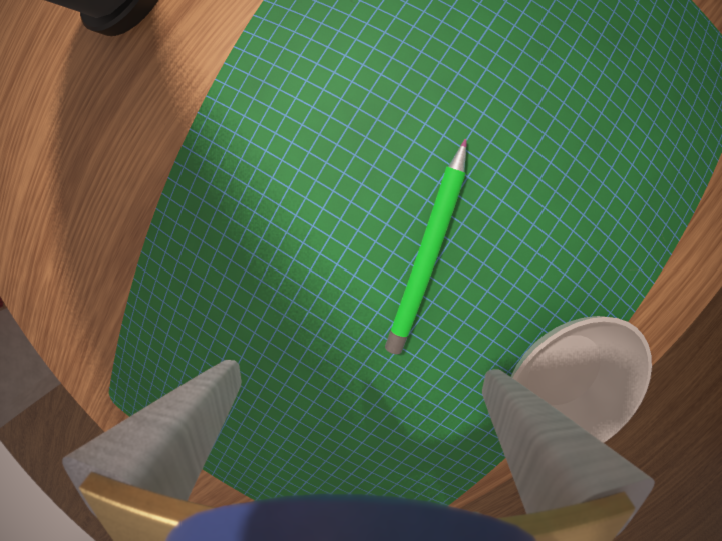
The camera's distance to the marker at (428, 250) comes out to two hundred eight millimetres.
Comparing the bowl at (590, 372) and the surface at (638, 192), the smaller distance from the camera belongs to the surface at (638, 192).
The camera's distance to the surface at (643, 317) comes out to two hundred twelve millimetres.
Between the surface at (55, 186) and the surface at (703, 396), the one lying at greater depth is the surface at (703, 396).
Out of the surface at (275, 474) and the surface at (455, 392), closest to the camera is the surface at (455, 392).
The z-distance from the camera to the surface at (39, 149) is two hundred thirty-nine millimetres.
